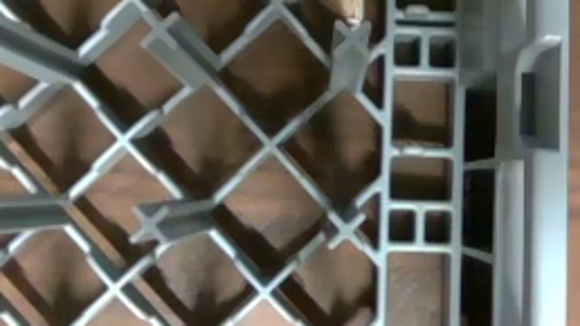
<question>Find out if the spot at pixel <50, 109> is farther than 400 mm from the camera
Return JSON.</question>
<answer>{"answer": false}</answer>
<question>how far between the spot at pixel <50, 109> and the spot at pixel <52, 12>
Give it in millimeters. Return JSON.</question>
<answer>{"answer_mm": 38}</answer>
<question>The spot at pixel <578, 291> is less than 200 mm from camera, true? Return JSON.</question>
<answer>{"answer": false}</answer>
